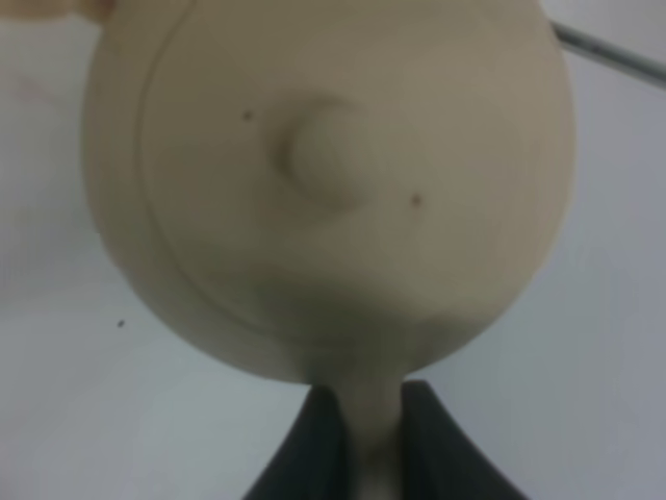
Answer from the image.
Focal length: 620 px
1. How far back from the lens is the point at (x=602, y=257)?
The point at (x=602, y=257) sits about 38.2 cm away.
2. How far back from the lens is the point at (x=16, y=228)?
The point at (x=16, y=228) sits about 18.1 cm away.
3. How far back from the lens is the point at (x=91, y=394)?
The point at (x=91, y=394) sits about 25.2 cm away.
